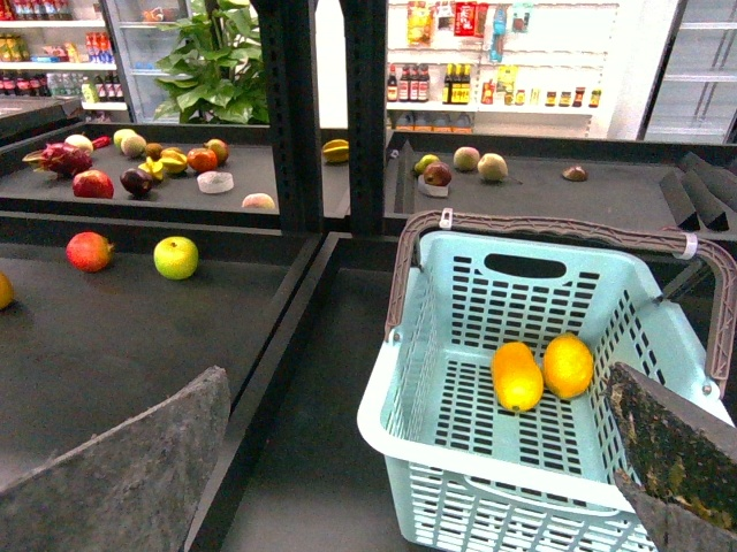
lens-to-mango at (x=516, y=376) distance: 0.593 m
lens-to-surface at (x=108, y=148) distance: 1.719 m
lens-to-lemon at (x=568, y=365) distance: 0.603 m
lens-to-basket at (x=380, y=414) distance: 0.371 m
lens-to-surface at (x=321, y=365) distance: 0.690 m
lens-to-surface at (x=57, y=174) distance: 1.483 m
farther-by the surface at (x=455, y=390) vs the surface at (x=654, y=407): 0.551 m
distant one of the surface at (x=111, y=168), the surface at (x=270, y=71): The surface at (x=111, y=168)
